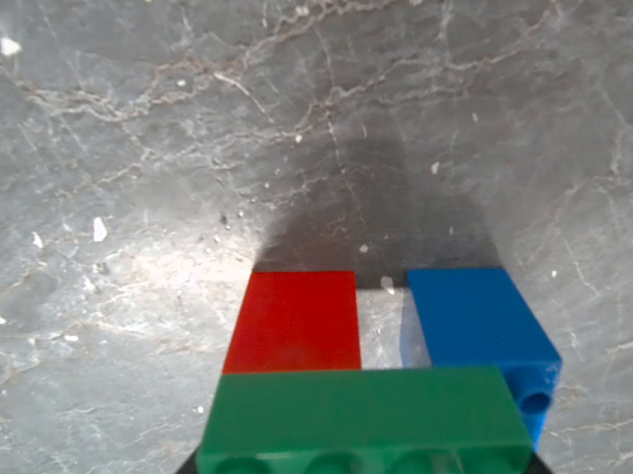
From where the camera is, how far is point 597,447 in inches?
6.35

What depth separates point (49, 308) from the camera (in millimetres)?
137

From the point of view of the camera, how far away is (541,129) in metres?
0.103

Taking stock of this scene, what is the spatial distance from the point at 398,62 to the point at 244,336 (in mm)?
75

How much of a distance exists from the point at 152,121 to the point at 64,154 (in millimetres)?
25

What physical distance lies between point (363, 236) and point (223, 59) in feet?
0.188

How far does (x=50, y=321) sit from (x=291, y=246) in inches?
3.14

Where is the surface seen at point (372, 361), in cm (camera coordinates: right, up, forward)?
(2.1, -4.1, 14.3)

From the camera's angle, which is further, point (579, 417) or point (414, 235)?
point (579, 417)

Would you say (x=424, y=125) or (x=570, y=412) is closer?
(x=424, y=125)

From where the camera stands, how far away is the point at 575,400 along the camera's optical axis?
149 mm

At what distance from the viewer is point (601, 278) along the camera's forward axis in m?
0.123

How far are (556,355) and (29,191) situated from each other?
0.142m

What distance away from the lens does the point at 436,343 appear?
0.327 feet

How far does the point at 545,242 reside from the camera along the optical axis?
11.8 centimetres

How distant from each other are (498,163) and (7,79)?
12.5cm

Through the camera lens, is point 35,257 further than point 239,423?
Yes

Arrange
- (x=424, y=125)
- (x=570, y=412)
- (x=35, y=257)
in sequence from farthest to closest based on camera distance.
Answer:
(x=570, y=412) → (x=35, y=257) → (x=424, y=125)

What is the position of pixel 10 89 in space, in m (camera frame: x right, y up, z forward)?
(-0.072, 0.033, 0.107)

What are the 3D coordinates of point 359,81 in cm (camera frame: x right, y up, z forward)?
(1.1, 3.7, 10.1)

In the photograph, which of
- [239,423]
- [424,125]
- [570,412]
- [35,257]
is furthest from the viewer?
[570,412]

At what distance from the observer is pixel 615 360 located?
0.456 feet

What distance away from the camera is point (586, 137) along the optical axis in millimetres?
103
